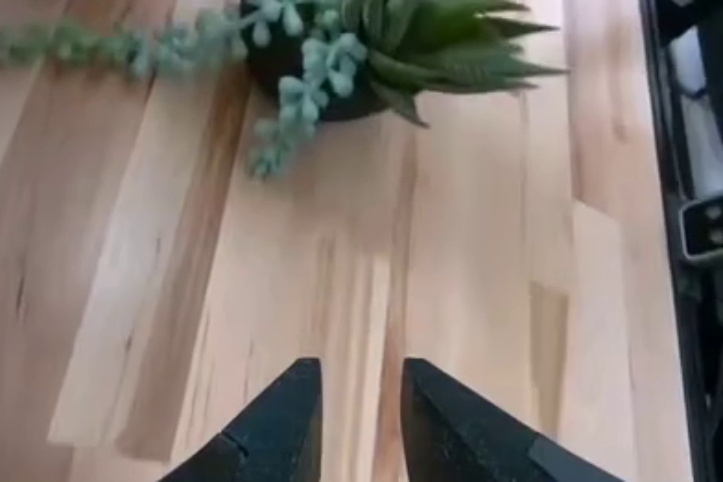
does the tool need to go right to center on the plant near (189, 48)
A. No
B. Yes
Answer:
A.
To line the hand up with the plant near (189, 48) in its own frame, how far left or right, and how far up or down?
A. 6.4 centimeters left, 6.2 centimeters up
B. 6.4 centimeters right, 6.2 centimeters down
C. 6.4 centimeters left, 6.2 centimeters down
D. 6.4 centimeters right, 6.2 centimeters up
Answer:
A.
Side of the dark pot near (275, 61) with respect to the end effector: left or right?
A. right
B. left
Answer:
B.
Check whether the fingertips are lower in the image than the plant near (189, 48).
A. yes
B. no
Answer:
A.
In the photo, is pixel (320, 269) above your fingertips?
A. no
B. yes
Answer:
B.
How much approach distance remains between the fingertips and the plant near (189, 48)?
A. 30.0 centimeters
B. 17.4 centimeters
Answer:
B.
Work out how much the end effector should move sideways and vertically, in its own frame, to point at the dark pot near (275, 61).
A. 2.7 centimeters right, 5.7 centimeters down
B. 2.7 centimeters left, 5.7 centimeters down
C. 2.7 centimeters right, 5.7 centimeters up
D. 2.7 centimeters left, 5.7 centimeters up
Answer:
D.
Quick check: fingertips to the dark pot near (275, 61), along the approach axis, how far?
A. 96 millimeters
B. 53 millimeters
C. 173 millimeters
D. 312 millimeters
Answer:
C.
